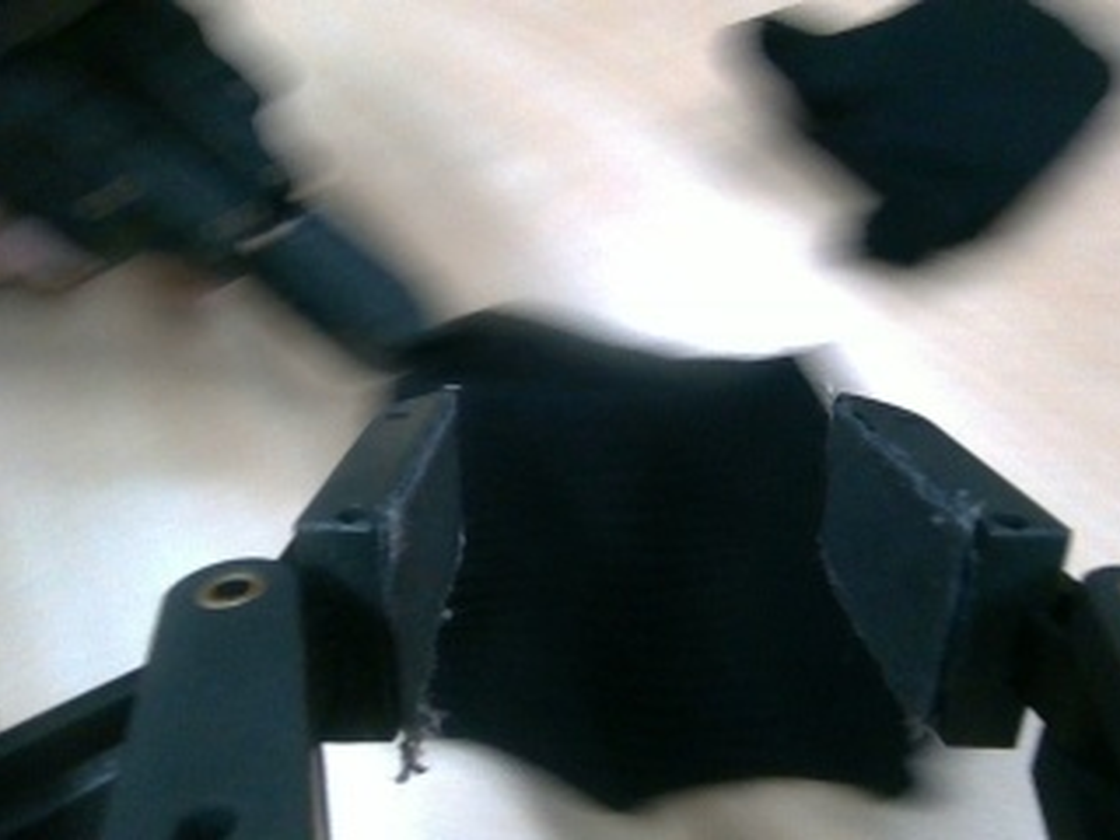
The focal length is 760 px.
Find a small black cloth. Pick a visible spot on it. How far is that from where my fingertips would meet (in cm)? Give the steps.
Where the fingertips would meet: at (625, 478), depth ~ 11.2 cm
Small black cloth: at (656, 666), depth ~ 15.6 cm
Forward = object depth - fingertip depth = 15.6 - 11.2 = 4.4 cm
Right of the fingertips ~ 1.0 cm
Down from the fingertips ~ 4.2 cm
Straight-line distance = sqrt(forward**2 + right**2 + down**2) = sqrt(4.4**2 + 1.0**2 + 4.2**2) = 6.2 cm
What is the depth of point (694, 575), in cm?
16.5
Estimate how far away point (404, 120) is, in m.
0.260
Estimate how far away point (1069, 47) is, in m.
0.214
